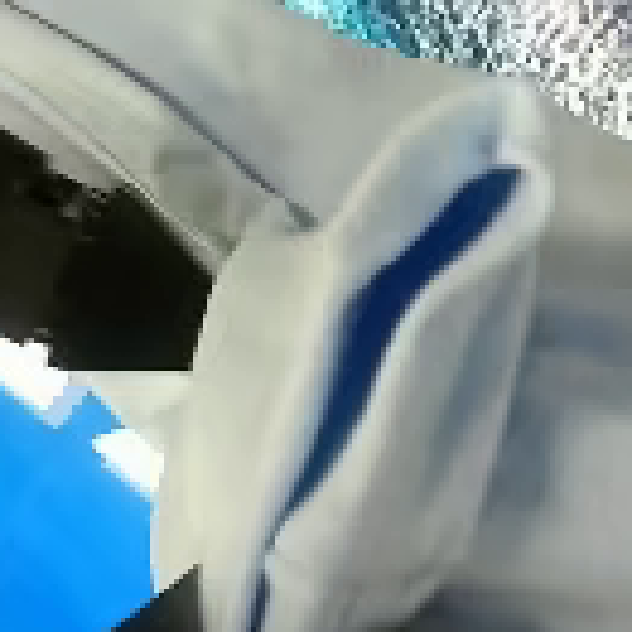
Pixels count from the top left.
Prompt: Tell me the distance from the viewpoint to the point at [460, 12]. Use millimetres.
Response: 468 millimetres

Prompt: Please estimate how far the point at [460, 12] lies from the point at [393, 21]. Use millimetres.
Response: 29 millimetres

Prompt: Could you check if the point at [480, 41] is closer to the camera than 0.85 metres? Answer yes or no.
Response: yes

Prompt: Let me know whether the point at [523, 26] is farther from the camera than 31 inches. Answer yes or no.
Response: no

